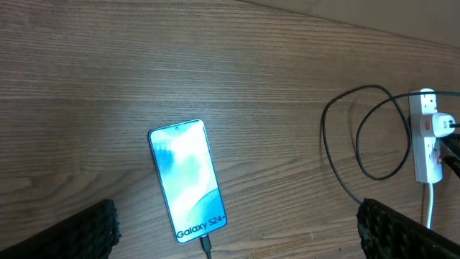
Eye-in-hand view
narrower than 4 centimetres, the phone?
no

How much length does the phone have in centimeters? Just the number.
15.6

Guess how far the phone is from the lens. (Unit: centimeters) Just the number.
31.5

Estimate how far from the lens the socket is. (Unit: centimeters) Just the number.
50.3

